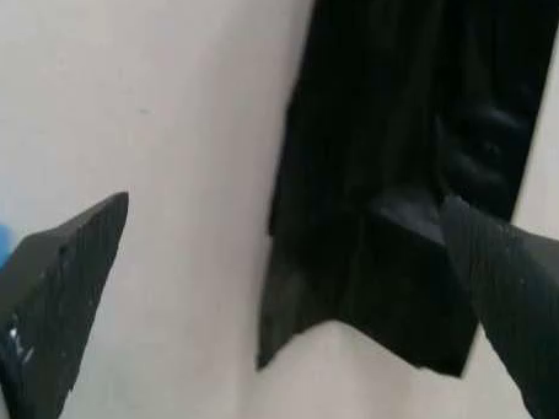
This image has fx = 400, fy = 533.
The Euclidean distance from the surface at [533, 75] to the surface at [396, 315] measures 250 mm.
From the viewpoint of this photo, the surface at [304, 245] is 454 mm away.
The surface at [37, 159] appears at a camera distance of 409 mm.
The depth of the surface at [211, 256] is 488 mm.
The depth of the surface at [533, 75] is 408 mm.
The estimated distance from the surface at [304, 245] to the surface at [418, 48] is 209 mm.
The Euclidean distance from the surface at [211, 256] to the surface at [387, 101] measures 248 mm.
